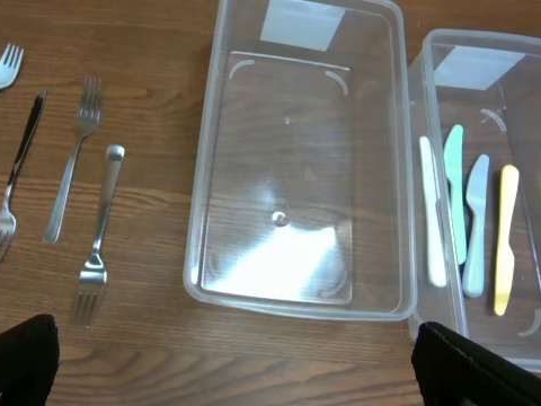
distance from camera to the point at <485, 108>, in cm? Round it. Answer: 49
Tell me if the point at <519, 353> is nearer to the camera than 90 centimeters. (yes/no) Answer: Yes.
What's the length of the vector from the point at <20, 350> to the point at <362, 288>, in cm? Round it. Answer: 36
